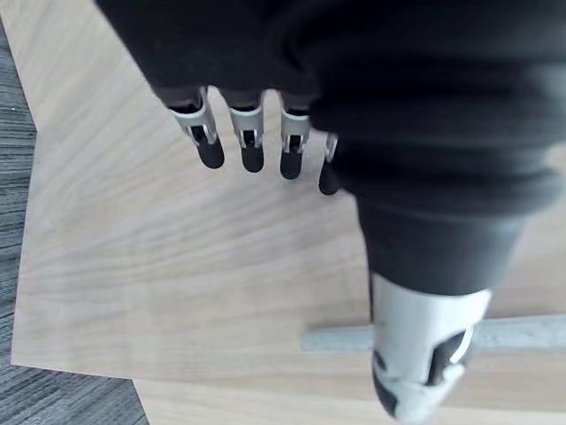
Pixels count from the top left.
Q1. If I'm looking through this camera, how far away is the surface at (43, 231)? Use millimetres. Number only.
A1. 448

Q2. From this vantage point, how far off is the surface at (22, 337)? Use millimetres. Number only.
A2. 488

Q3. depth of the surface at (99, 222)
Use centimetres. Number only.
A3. 35.9

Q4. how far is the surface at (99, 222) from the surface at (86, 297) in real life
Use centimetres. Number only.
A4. 10.9

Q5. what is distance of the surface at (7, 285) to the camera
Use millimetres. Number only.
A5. 505

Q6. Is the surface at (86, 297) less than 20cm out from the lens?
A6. nope

